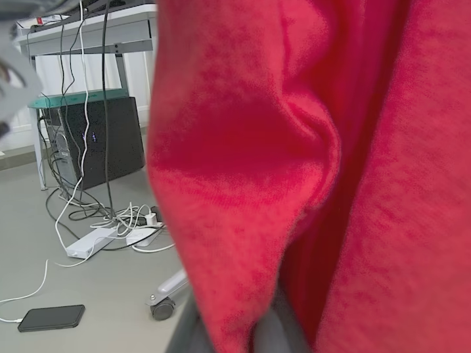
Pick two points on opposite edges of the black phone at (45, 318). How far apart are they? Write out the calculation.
Physical span ≈ 17.6 cm
Edge pixels: (21, 321), (82, 315)
Span in the image = √((82 − 21)² + (321 − 315)²) = 61 px
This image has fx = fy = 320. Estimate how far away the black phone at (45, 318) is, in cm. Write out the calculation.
Distance = focal length × physical span / span in the image = 320 × 17.6 / 61 = 92.3 cm
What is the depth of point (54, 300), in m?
0.981
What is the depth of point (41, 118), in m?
1.708
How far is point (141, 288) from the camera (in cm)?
101.7
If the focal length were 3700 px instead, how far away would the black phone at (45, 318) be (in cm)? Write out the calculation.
Distance = focal length × physical span / span in the image = 3700 × 17.6 / 61 = 1067.5 cm
